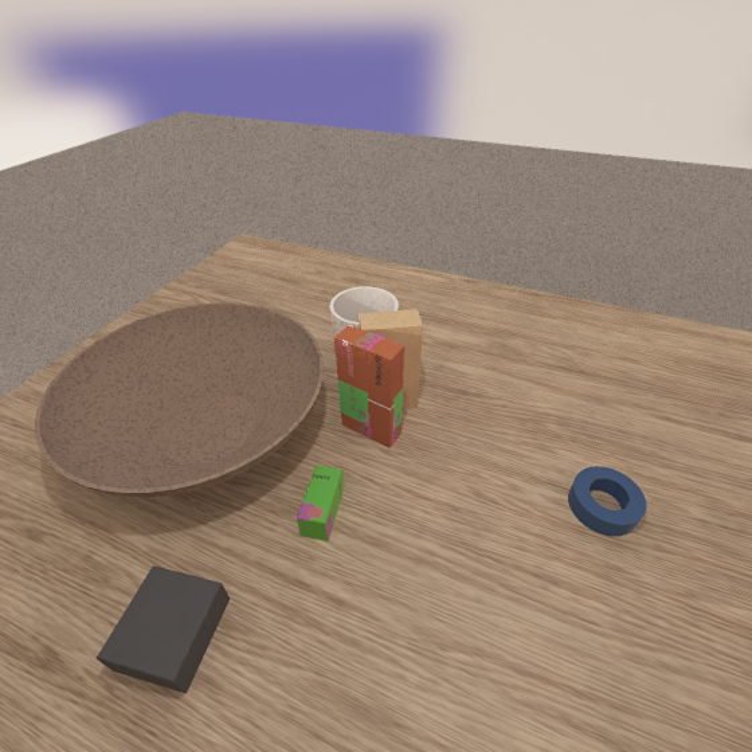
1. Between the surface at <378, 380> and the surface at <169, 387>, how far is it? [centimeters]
Roughly 25 cm.
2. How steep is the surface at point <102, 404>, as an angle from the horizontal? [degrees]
Roughly 41 degrees.
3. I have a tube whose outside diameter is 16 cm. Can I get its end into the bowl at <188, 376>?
Yes.
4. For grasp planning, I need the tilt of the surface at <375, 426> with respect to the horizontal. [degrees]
Roughly 90 degrees.
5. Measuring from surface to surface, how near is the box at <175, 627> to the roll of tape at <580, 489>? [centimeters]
Roughly 29 cm.
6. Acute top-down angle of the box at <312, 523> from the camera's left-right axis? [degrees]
Roughly 78 degrees.
